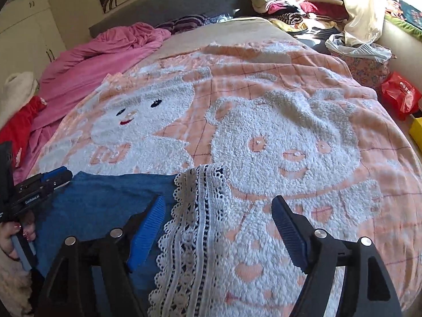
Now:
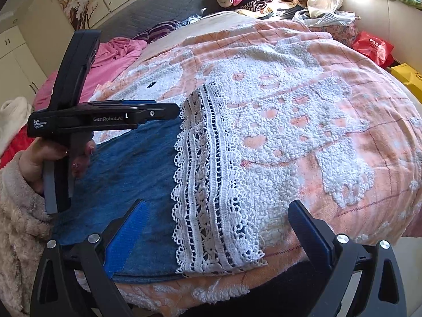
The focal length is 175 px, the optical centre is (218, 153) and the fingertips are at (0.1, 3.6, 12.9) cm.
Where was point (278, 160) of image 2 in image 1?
[264, 302]
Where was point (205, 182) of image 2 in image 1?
[181, 311]
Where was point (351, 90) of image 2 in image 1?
[381, 205]
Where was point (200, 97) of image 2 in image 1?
[197, 188]
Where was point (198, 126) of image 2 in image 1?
[186, 234]
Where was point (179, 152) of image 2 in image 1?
[162, 253]
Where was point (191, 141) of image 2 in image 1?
[176, 249]
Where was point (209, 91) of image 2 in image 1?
[209, 185]
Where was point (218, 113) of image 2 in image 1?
[213, 225]
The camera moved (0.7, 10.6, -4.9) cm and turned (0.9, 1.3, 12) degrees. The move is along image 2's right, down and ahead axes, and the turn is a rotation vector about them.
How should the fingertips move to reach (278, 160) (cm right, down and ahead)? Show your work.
In image 1: (264, 302)
Lens distortion: too large to triangulate
Estimated depth: about 14.7 cm
Right of the camera: about 5.3 cm
Down from the camera: about 0.6 cm
From the fingertips = (right, down, depth) - fingertips = (5.3, 0.6, 14.7) - (0.1, 3.6, 12.9) = (5.2, -3.0, 1.8) cm
Between the fingers? no
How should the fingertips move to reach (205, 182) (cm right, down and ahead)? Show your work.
In image 1: (181, 311)
Lens distortion: too large to triangulate
Estimated depth: about 13.6 cm
Right of the camera = (x - centre x) * depth / focal length = (205 - 218) * 13.6 / 175 = -1.0 cm
Down from the camera = (y - centre y) * depth / focal length = (182 - 153) * 13.6 / 175 = 2.3 cm
From the fingertips = (right, down, depth) - fingertips = (-1.0, 2.3, 13.6) - (0.1, 3.6, 12.9) = (-1.1, -1.3, 0.7) cm
Between the fingers? maybe
